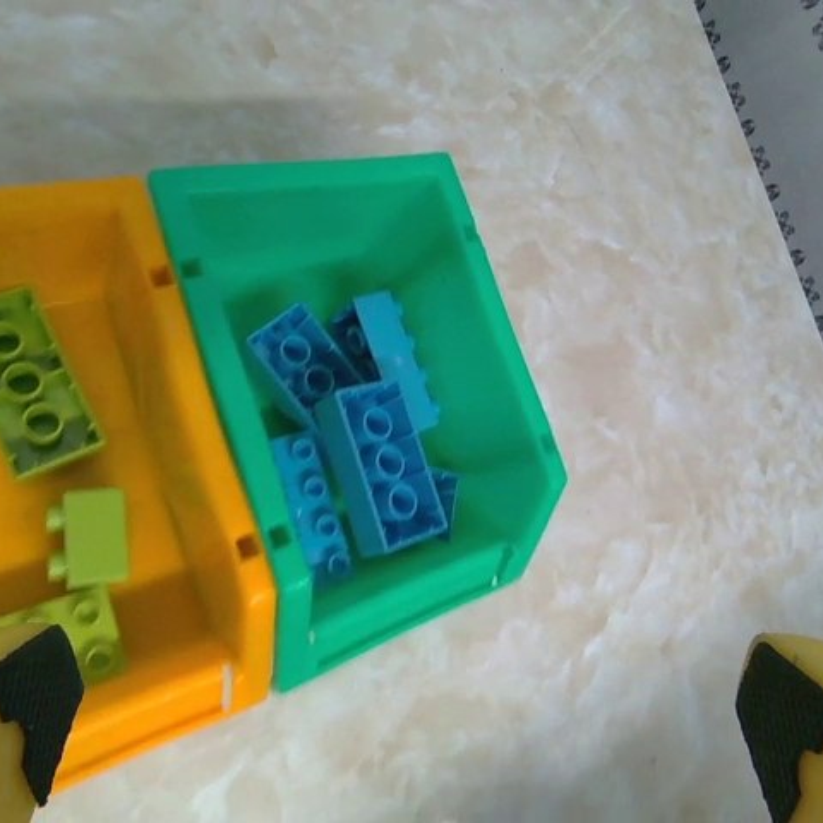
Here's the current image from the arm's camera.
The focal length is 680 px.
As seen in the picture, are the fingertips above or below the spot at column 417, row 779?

The fingertips appear above the spot at column 417, row 779 in the picture.

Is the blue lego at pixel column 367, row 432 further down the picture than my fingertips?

No.

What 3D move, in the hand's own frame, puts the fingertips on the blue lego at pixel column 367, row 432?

In the end effector's own frame, reaching the blue lego at pixel column 367, row 432 takes a move of 1.5 cm to the left, 4.9 cm down and 16.5 cm forward.

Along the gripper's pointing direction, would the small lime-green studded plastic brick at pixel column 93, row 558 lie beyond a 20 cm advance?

no

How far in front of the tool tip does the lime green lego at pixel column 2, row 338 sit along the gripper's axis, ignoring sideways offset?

Roughly 15.7 cm ahead of the tips.

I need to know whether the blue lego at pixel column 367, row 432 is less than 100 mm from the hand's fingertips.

no

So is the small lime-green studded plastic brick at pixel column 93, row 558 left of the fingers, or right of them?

Should be left.

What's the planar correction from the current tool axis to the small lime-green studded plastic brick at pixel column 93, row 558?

Move 10.4 cm to the left and 6.9 cm down.

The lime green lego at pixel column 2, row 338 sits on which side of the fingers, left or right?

Looks like left.

